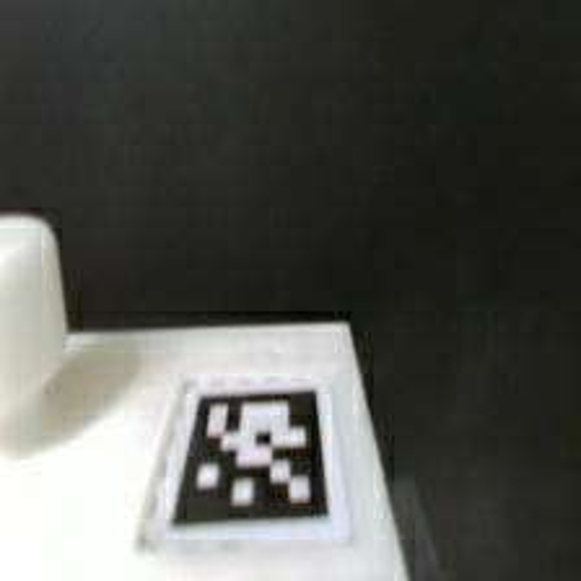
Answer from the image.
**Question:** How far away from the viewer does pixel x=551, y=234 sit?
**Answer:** 102 mm

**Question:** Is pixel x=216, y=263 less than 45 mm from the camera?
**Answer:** no

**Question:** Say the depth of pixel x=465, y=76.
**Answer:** 97 mm

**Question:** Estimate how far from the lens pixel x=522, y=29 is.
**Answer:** 96 mm

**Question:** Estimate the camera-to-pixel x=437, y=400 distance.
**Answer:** 107 mm

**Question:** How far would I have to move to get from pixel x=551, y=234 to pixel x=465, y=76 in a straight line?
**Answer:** 32 mm

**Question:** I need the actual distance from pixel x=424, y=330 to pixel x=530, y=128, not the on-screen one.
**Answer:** 37 mm

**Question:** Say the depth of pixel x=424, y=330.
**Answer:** 105 mm

